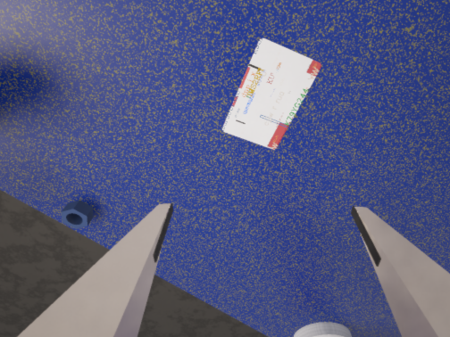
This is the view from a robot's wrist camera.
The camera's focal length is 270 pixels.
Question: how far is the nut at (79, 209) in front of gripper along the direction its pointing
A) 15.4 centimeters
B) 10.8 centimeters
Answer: B

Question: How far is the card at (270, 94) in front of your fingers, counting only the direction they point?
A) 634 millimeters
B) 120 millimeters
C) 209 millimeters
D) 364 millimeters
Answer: B

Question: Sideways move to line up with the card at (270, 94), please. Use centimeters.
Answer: 1.3 centimeters right

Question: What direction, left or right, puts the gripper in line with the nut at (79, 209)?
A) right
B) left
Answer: B

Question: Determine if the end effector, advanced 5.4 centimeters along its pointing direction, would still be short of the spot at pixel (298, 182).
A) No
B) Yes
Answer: B

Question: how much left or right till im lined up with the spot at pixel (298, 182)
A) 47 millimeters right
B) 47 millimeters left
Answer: A

